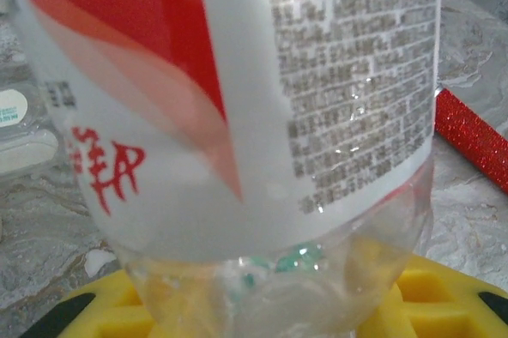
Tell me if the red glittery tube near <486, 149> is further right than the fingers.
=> yes
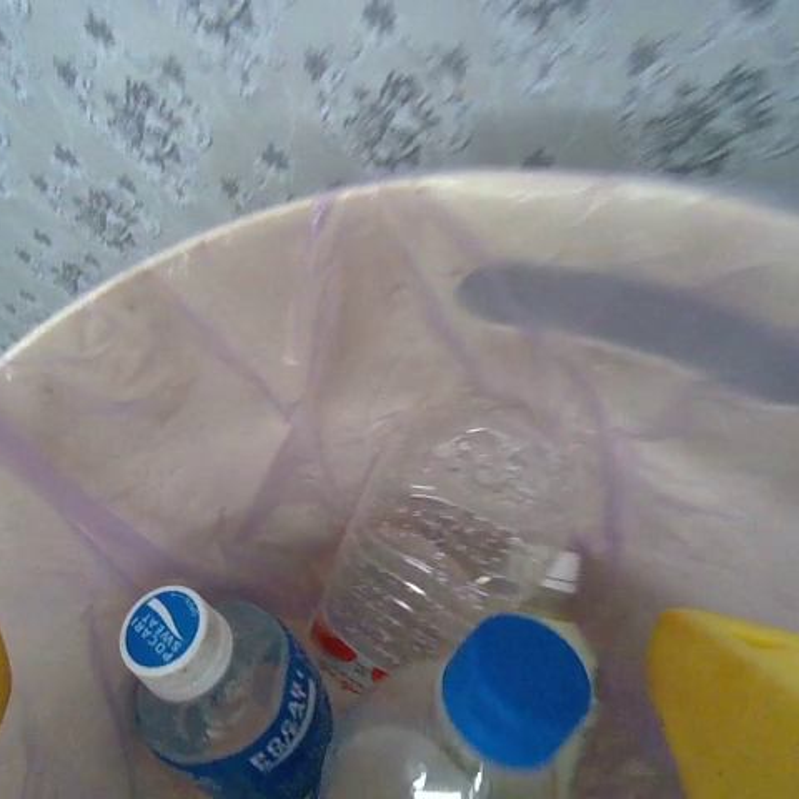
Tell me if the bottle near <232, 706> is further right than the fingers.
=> no
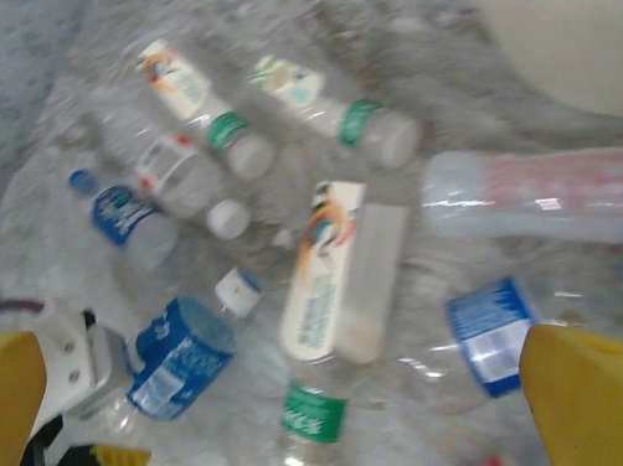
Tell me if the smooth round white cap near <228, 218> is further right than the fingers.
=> no
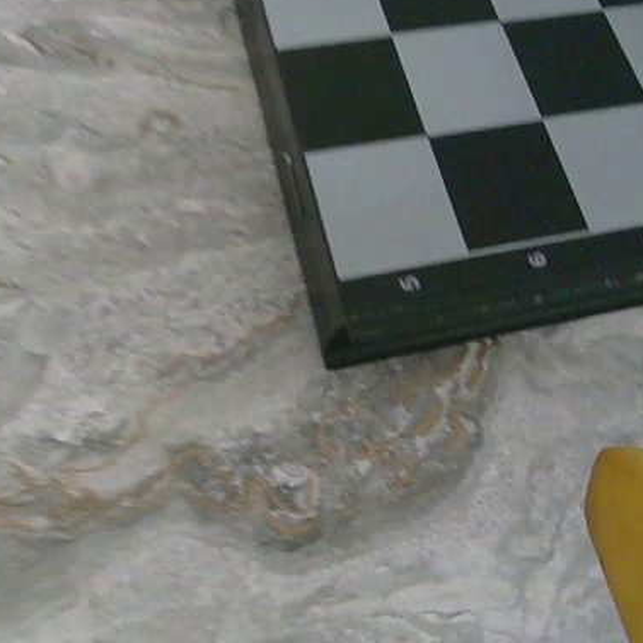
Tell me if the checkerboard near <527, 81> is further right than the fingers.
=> yes
